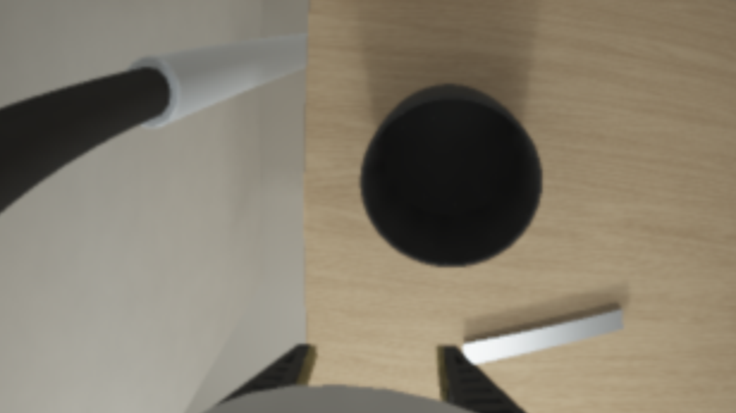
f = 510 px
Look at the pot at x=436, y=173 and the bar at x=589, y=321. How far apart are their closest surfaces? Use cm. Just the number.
17
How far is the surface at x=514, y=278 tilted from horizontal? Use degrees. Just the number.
0
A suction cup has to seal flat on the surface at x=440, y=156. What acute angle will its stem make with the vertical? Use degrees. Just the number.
0
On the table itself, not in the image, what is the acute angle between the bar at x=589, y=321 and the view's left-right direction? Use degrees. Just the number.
17
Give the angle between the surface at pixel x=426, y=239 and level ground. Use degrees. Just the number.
89
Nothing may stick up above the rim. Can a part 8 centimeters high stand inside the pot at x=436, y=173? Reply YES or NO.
YES
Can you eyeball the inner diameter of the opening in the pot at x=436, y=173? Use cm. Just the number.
16
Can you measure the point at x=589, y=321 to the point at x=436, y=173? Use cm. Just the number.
28
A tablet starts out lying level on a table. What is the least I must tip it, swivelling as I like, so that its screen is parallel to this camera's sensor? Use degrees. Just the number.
22
